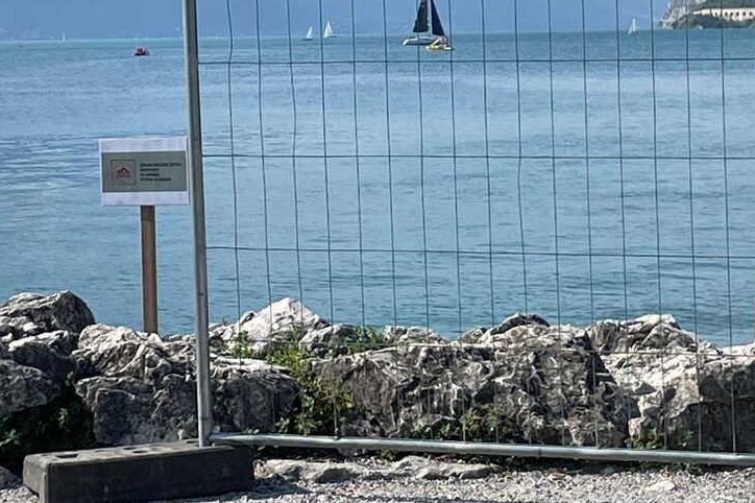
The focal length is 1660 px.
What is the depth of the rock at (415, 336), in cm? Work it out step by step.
Edge pixels: (384, 335), (440, 335)
Actual span ≈ 29.0 cm
Apparent span = 440 − 384 = 56 px
Depth = focal length × actual span / apparent span = 1660 × 29.0 / 56 = 859.6 cm
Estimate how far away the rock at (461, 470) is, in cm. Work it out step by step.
Edge pixels: (414, 472), (498, 471)
Actual span ≈ 35.1 cm
Apparent span = √((498 − 414)² + (472 − 471)²) = 84 px
Depth = focal length × actual span / apparent span = 1660 × 35.1 / 84 = 693.6 cm
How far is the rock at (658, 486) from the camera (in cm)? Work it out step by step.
Edge pixels: (645, 488), (676, 488)
Actual span ≈ 12.2 cm
Apparent span = 676 − 645 = 31 px
Depth = focal length × actual span / apparent span = 1660 × 12.2 / 31 = 653.3 cm
